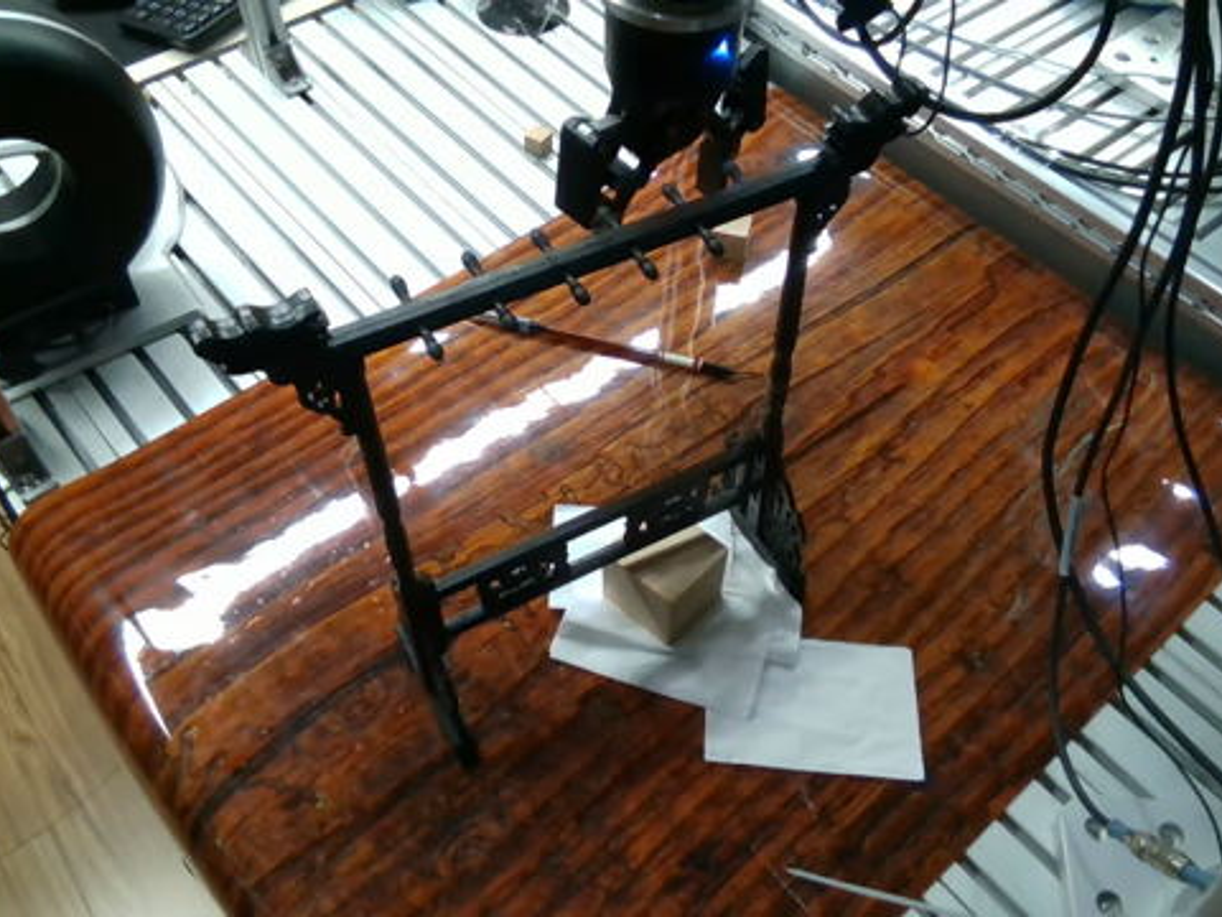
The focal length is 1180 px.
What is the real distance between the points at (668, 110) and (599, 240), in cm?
8.7
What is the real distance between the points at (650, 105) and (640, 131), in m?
0.015
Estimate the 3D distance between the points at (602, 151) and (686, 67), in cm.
6.3
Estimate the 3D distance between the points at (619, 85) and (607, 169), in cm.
5.9
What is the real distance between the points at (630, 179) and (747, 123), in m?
0.104
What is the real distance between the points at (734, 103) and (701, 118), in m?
0.070
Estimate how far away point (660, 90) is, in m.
0.627
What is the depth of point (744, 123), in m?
0.728
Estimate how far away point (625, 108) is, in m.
0.646
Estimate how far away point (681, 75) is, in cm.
61.8
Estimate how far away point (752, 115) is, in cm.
71.9
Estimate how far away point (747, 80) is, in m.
0.694
